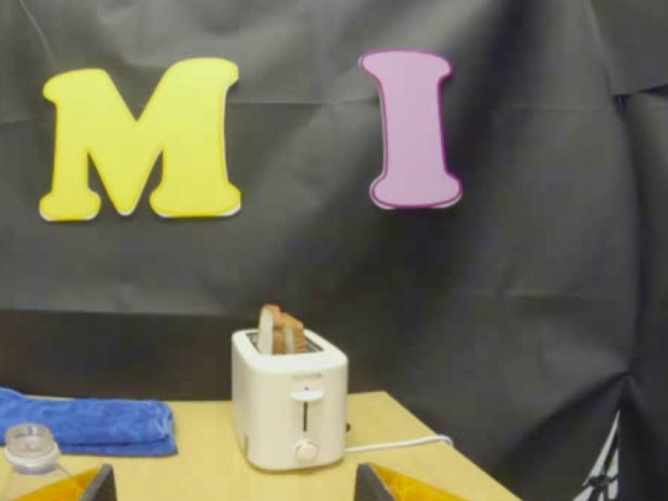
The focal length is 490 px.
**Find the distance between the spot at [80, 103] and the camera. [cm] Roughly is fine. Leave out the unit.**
73

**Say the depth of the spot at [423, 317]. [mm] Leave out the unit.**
791

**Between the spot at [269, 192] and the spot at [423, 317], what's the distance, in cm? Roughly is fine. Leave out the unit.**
35

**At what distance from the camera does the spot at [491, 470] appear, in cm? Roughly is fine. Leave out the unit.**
78

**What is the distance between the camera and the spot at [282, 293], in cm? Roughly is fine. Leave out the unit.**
76

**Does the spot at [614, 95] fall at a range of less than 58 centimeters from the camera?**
No.

